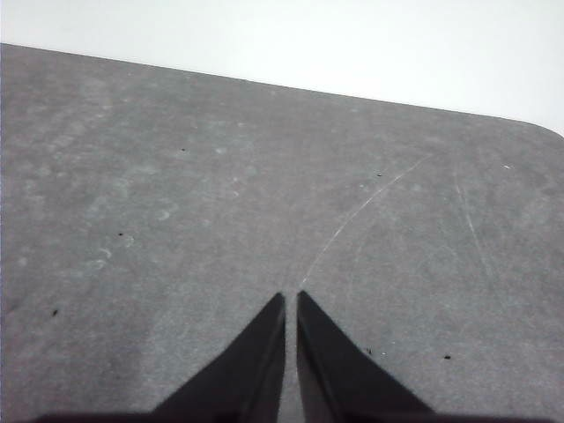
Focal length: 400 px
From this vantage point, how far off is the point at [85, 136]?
436 millimeters
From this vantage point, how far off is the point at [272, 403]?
97 millimeters
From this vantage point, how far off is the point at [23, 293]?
251 millimeters
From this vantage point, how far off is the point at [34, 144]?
406 millimeters
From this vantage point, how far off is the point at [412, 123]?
643 millimeters
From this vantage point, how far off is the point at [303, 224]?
365 millimeters
